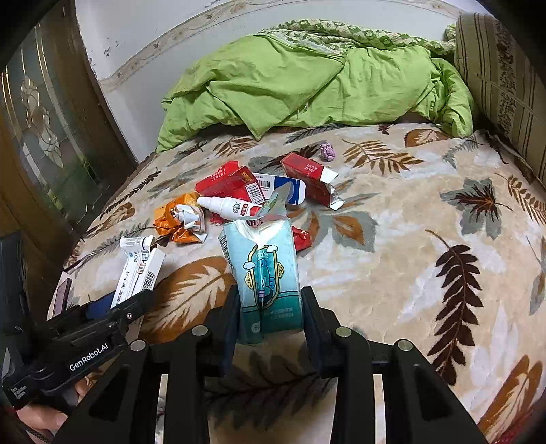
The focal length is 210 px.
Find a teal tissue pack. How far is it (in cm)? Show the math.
Location: (264, 269)
Edge pixels: (230, 269), (296, 262)
Apparent size = sqrt((296 - 230)^2 + (269 - 262)^2) = 66 px
Real size ≈ 3.4 cm
Distance = focal length * real size / apparent size = 210 * 3.4 / 66 = 10.8 cm
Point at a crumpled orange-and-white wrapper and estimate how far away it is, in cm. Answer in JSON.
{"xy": [181, 218], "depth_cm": 25.4}
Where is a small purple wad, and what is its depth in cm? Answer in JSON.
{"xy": [328, 151], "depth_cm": 34.2}
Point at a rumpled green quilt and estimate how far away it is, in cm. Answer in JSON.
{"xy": [307, 85], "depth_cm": 43.4}
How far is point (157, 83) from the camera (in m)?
0.724
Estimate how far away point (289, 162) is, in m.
0.270
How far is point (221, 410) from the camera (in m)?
0.124
